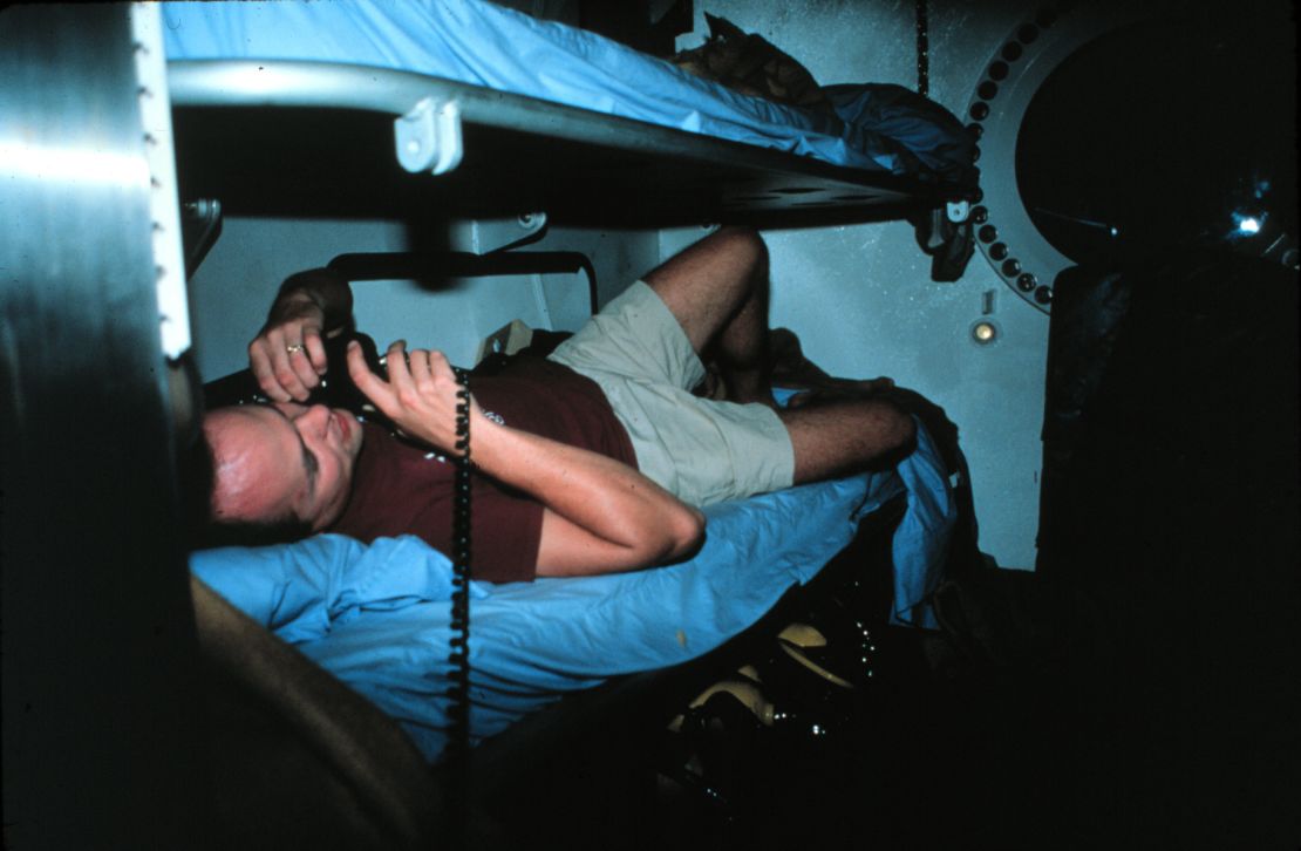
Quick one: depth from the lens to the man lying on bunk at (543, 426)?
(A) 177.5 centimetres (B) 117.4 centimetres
(B) 117.4 centimetres

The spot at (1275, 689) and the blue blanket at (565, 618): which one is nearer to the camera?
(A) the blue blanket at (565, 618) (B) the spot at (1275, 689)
(A) the blue blanket at (565, 618)

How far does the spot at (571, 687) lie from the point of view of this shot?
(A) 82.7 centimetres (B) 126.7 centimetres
(A) 82.7 centimetres

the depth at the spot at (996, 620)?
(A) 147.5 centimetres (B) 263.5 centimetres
(A) 147.5 centimetres

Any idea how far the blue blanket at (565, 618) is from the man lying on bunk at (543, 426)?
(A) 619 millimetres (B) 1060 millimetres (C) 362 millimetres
(C) 362 millimetres

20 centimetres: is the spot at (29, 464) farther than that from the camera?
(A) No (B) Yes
(B) Yes

